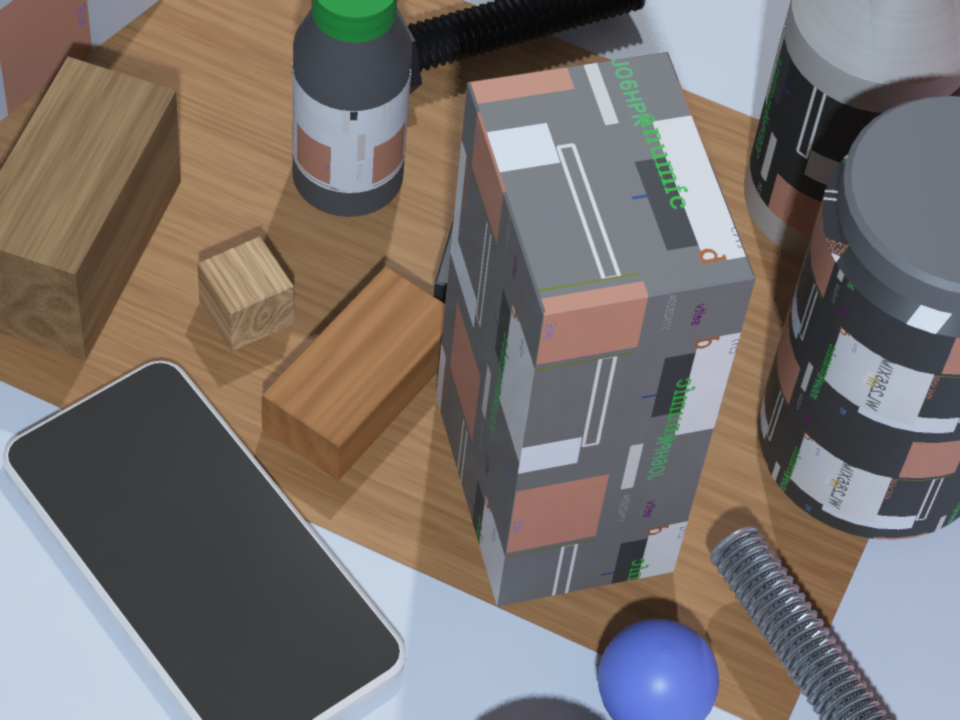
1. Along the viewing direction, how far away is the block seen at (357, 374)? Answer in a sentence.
That's 0.844 m.
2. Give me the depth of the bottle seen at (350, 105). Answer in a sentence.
The depth is 0.857 m.
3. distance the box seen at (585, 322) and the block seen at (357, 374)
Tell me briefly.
Close to 0.175 m.
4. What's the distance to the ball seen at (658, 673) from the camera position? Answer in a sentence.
I'd estimate 0.771 m.
